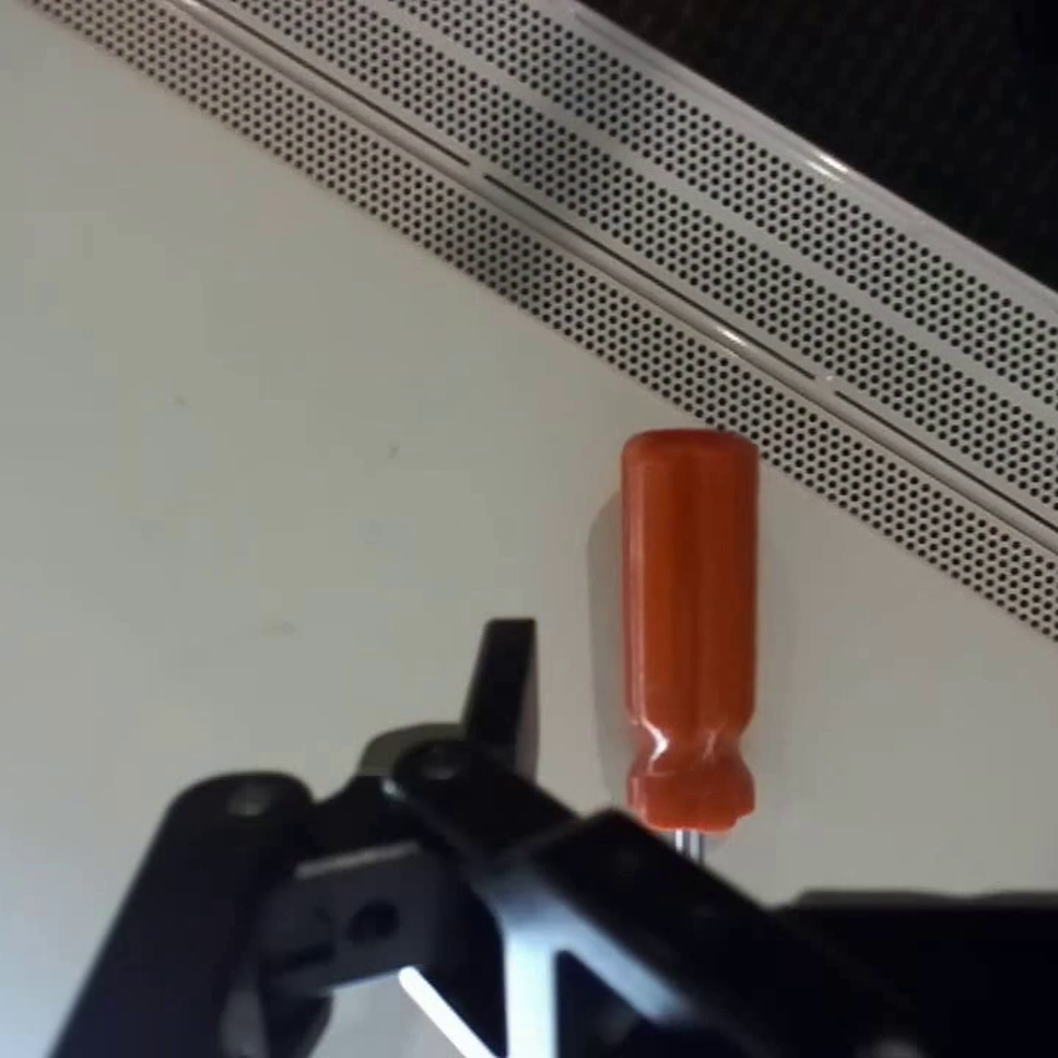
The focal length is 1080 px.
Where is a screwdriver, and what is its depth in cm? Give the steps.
Pixel: (691, 632)
Edges: (622, 642), (757, 642)
Size in pixels = 757 − 622 = 135 px
Physical size ≈ 2.9 cm
Depth = focal length × physical size ÷ size in pixels = 1080 × 2.9 ÷ 135 = 23.2 cm
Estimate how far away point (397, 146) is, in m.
0.407
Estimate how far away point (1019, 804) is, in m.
0.242
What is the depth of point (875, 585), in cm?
23.9
